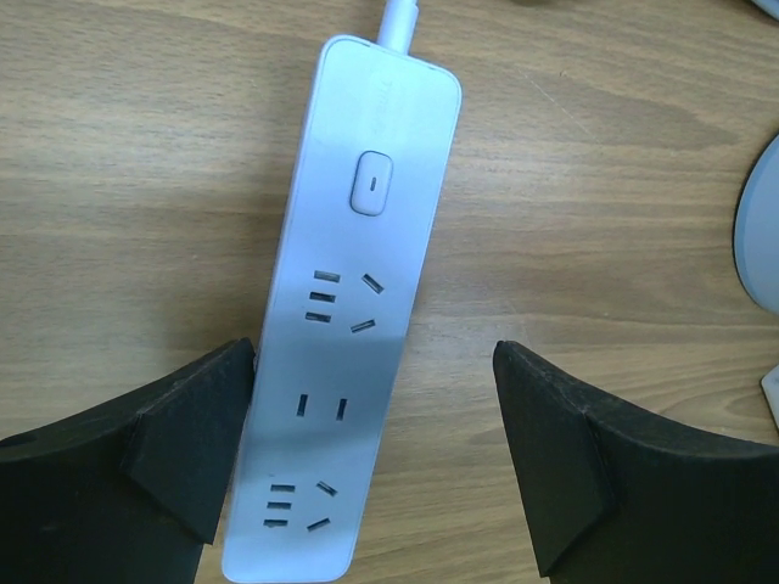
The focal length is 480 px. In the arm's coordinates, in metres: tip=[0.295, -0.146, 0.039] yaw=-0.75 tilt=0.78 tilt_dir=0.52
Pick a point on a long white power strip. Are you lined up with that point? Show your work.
Long white power strip: at (382, 106)
Spot straight below the gripper: (373, 349)
Offset right in the image ≈ 0.002 m
Offset up in the image ≈ 0.073 m
Image right, in the arm's axes = (cos(yaw), sin(yaw)) = (cos(-0.75), sin(-0.75)) = (0.732, -0.682)
Image up, in the arm's axes = (-sin(yaw), cos(yaw)) = (0.682, 0.732)
Move = offset right · image right + offset up · image up = 0.002 · (0.732, -0.682) + 0.073 · (0.682, 0.732) = (0.051, 0.052) m
Goal = tip + move = (0.295, -0.146) + (0.051, 0.052) = (0.346, -0.094) m
Length of the move = √(0.051² + 0.052²) = 0.073 m
Lined up (within 0.02 m)? 0.073 ≥ 0.02, so no
